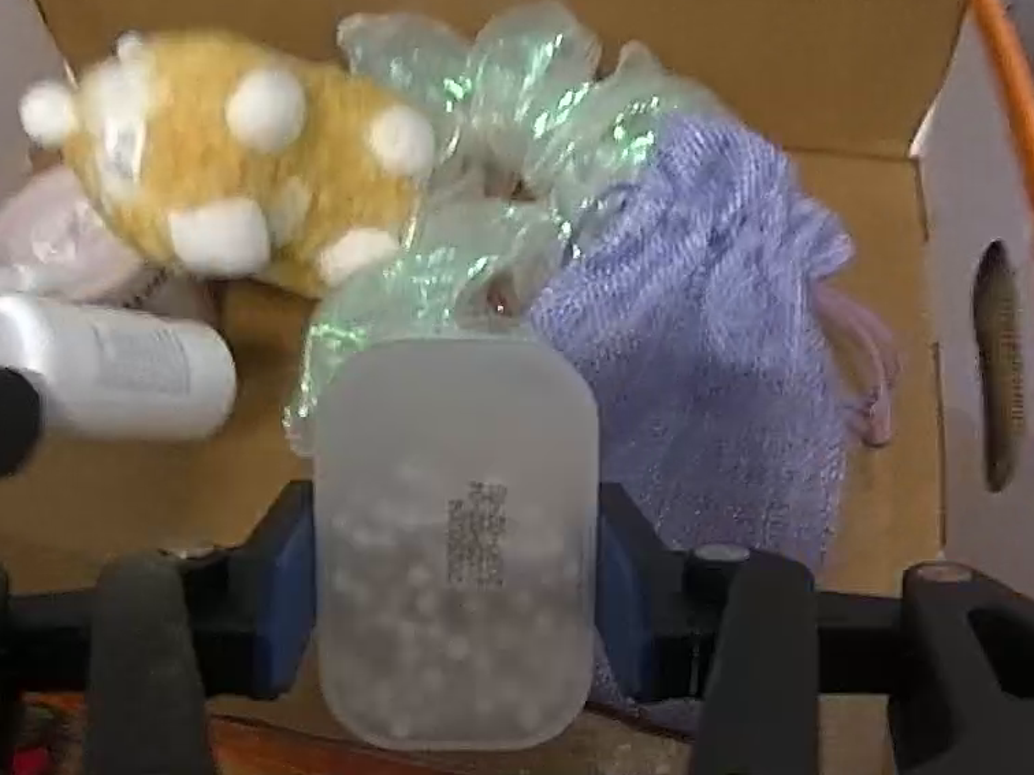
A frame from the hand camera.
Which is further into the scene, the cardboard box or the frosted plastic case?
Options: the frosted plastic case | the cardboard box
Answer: the cardboard box
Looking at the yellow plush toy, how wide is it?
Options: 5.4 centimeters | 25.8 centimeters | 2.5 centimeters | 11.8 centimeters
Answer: 5.4 centimeters
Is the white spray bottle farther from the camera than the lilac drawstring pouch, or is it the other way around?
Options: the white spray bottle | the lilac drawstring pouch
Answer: the lilac drawstring pouch
